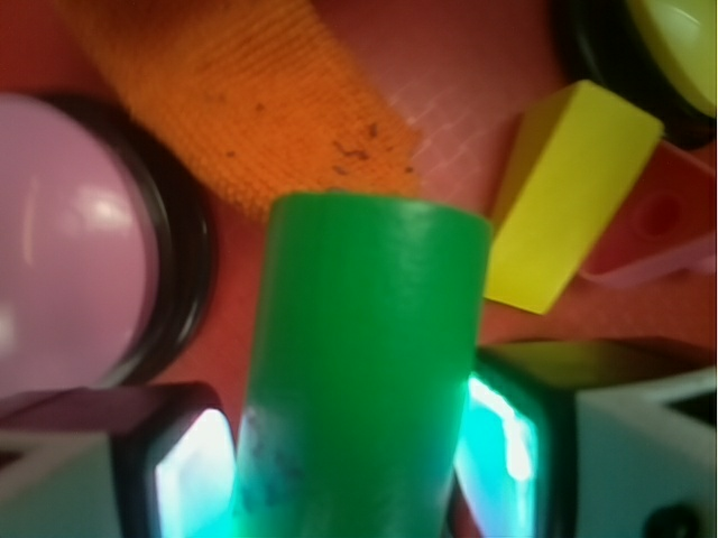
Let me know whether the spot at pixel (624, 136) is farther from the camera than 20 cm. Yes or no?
no

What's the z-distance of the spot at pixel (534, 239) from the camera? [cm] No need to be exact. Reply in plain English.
From the viewpoint of this photo, the spot at pixel (534, 239) is 11 cm away.

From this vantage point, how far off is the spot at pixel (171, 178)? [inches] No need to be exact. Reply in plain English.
Looking through the camera, the spot at pixel (171, 178) is about 4 in away.

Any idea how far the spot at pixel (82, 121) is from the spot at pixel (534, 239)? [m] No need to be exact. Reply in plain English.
Going straight from the spot at pixel (82, 121) to the spot at pixel (534, 239) covers 0.12 m.

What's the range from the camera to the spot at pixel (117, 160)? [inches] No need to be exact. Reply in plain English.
The spot at pixel (117, 160) has a depth from the camera of 3 in.

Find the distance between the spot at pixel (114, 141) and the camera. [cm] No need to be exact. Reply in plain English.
From the viewpoint of this photo, the spot at pixel (114, 141) is 8 cm away.

